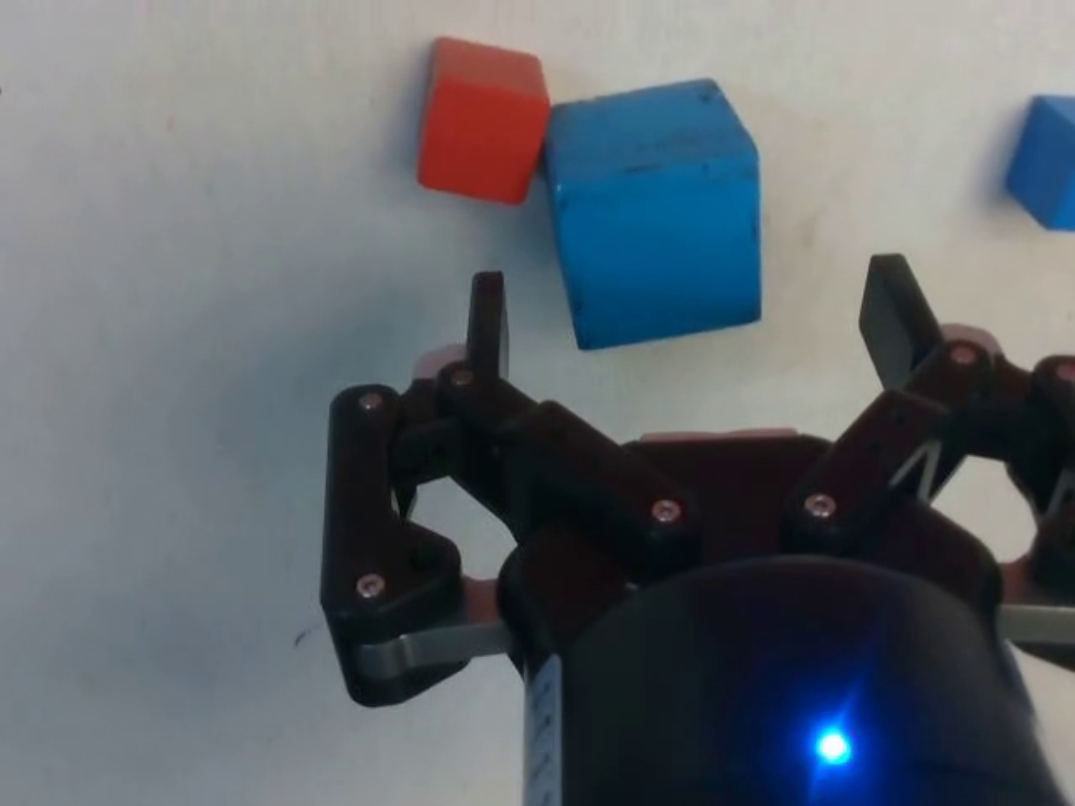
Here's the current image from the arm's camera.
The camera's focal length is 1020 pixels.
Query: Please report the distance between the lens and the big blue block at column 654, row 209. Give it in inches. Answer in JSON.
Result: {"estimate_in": 9.9}
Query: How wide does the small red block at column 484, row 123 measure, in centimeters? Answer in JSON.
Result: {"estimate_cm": 3.0}
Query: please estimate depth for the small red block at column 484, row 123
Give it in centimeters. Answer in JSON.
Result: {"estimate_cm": 25.4}
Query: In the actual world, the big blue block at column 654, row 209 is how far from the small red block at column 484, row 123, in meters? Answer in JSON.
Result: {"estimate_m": 0.047}
